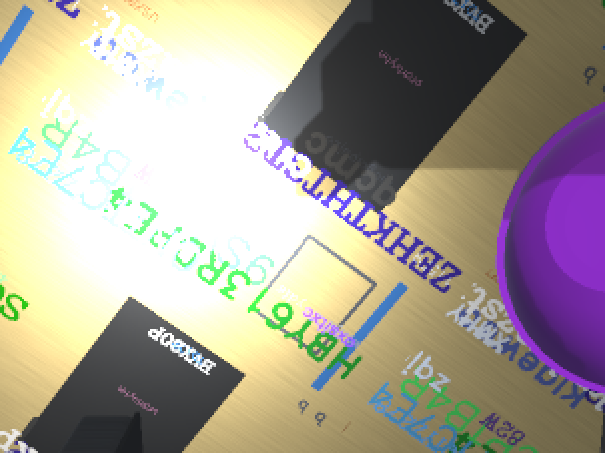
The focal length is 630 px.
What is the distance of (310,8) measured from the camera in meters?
0.253

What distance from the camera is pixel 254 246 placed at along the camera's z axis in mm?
288

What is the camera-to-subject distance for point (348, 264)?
0.288m

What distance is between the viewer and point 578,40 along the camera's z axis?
24.9 centimetres

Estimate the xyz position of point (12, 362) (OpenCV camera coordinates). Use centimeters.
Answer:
(-13.7, 6.4, 31.5)

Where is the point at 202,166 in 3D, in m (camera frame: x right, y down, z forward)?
(-0.044, -0.027, 0.278)

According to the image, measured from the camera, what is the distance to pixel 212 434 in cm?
32.1

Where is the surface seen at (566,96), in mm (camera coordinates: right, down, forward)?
(112, -55, 257)

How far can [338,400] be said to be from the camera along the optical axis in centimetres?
31.0

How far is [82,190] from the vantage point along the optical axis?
0.285 meters

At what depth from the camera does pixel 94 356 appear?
0.311 metres

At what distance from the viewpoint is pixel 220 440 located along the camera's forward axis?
12.66 inches
